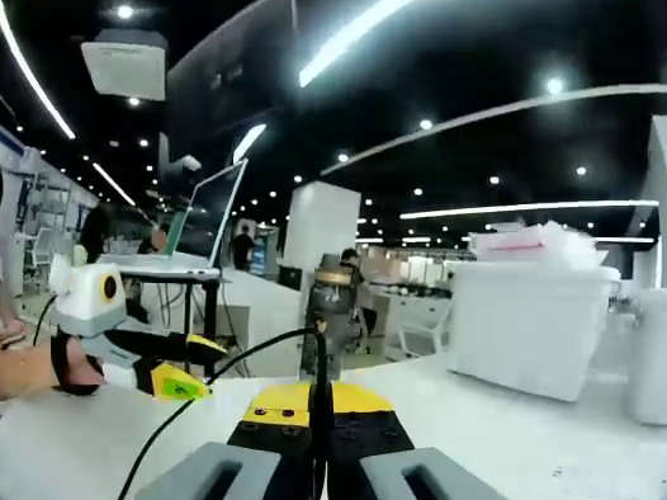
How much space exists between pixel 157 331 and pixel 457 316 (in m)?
0.60

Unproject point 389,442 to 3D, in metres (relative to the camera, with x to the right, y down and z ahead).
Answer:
(0.016, 0.055, 0.061)

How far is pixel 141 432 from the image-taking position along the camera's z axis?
0.644ft

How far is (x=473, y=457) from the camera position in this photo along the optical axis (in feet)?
0.77

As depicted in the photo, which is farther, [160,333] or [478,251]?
[478,251]

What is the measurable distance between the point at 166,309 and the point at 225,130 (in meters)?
1.40

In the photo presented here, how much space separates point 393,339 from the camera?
2562 mm

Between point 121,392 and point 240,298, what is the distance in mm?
1729

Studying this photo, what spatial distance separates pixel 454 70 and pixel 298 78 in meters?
2.44

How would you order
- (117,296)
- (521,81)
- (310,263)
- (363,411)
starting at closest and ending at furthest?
1. (363,411)
2. (117,296)
3. (521,81)
4. (310,263)

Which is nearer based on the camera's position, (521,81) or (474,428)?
(474,428)

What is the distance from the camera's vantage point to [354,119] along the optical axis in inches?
128.58

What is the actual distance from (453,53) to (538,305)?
2461 millimetres

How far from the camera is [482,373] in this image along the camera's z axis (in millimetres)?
504

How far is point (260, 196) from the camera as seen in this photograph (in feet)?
17.56

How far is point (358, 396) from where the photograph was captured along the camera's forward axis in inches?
3.56

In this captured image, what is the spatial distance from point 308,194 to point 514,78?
401.6 cm

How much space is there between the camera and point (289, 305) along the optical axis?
2.07 meters

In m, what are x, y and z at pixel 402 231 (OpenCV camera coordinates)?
(1.423, -0.380, 5.391)

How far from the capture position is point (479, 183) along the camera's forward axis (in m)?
4.09

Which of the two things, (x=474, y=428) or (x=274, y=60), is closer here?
(x=474, y=428)

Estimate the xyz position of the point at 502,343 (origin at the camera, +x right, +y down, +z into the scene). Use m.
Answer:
(0.369, 0.201, 0.473)

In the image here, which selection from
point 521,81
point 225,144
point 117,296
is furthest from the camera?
point 521,81
